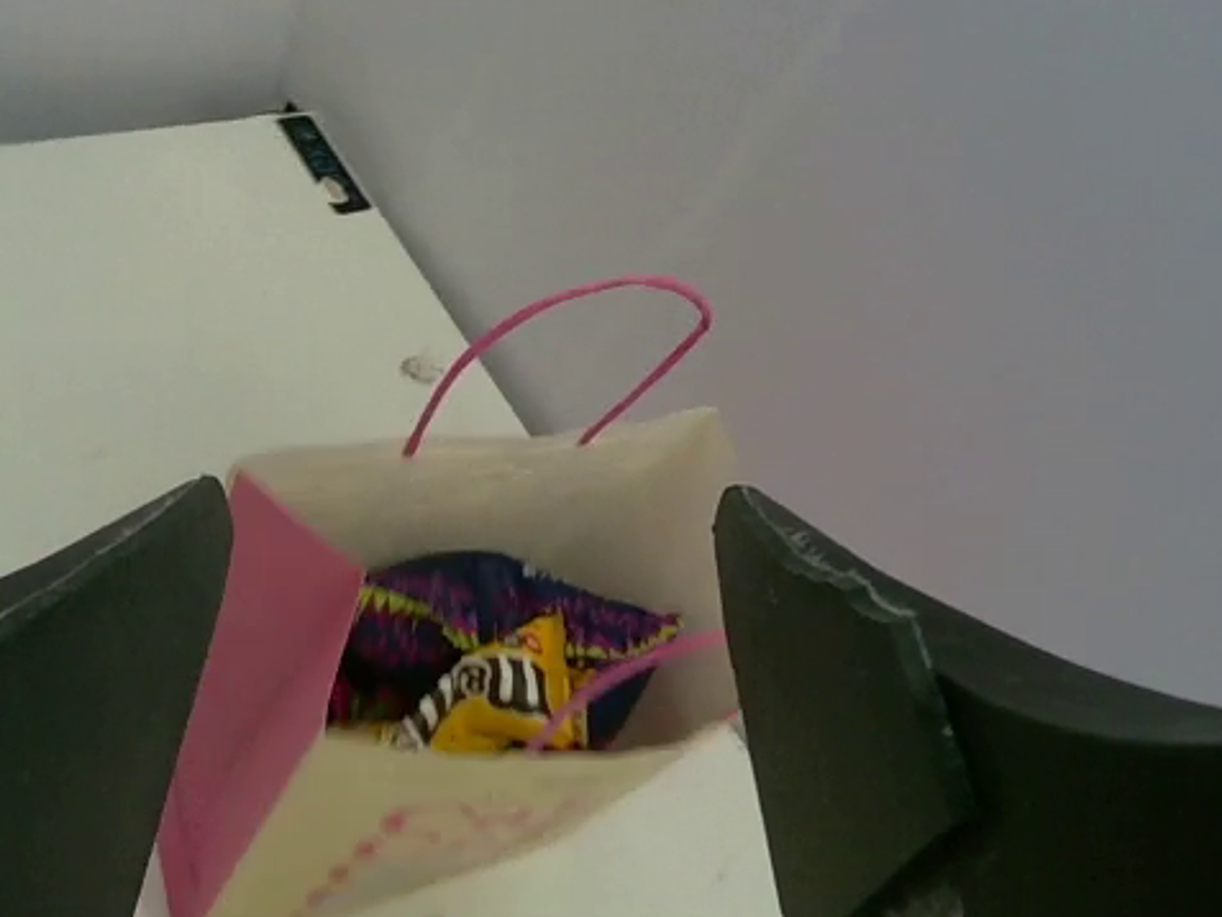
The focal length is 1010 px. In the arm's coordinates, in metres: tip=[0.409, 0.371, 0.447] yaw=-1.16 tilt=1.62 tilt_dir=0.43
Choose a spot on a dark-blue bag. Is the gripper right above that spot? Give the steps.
Dark-blue bag: at (475, 600)
Going straight down, the gripper lands: below the picture
Gap right in the picture ≈ 0.086 m
Gap up in the picture ≈ 0.129 m
Picture right, in the arm's axes = (cos(yaw), sin(yaw)) = (cos(-1.16), sin(-1.16)) = (0.399, -0.917)
Picture up, in the arm's axes = (-sin(yaw), cos(yaw)) = (0.917, 0.399)
Move = gap right × picture right + gap up × picture up = 0.086 × (0.399, -0.917) + 0.129 × (0.917, 0.399) = (0.153, -0.027) m
Target = tip + move = (0.409, 0.371) + (0.153, -0.027) = (0.562, 0.344) m
Distance to move = √(0.153² + (-0.027)²) = 0.155 m
Lined up (within 0.02 m)? 0.155 ≥ 0.02, so no
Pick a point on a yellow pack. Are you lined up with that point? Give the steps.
Yellow pack: at (505, 705)
Going straight down, the gripper lands: below the picture
Gap right in the picture ≈ 0.101 m
Gap up in the picture ≈ 0.088 m
Picture right, in the arm's axes = (cos(yaw), sin(yaw)) = (cos(-1.16), sin(-1.16)) = (0.399, -0.917)
Picture up, in the arm's axes = (-sin(yaw), cos(yaw)) = (0.917, 0.399)
Move = gap right × picture right + gap up × picture up = 0.101 × (0.399, -0.917) + 0.088 × (0.917, 0.399) = (0.121, -0.058) m
Target = tip + move = (0.409, 0.371) + (0.121, -0.058) = (0.530, 0.313) m
Distance to move = √(0.121² + (-0.058)²) = 0.134 m
Lined up (within 0.02 m)? 0.134 ≥ 0.02, so no
